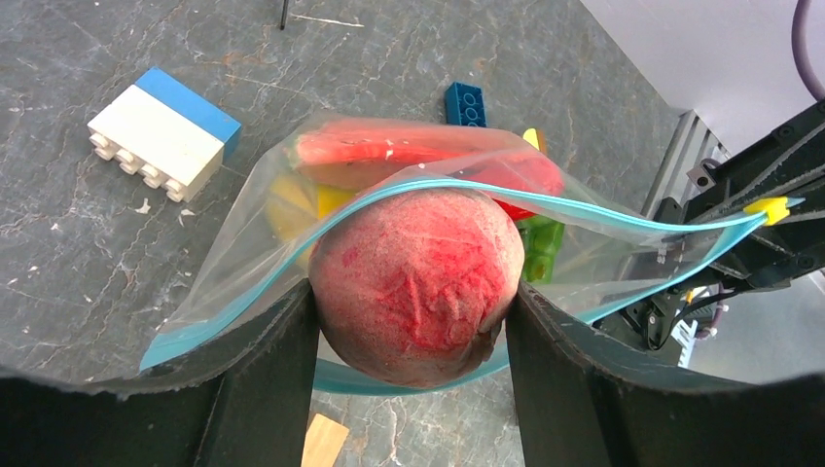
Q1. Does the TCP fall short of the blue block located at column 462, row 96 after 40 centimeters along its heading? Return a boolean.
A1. false

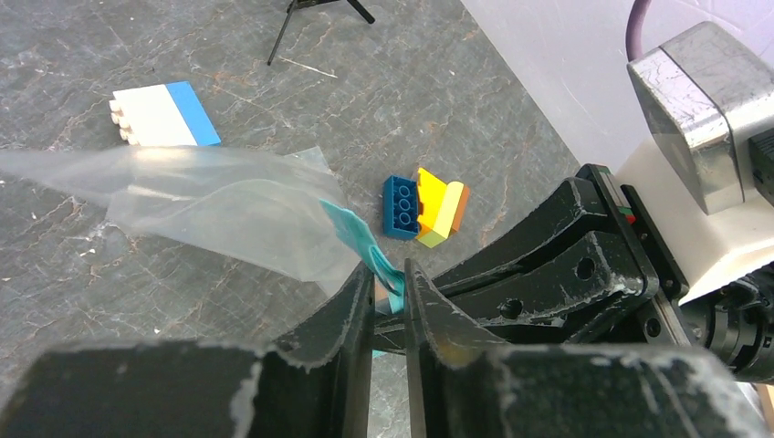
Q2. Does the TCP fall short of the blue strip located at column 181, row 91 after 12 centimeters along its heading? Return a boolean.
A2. true

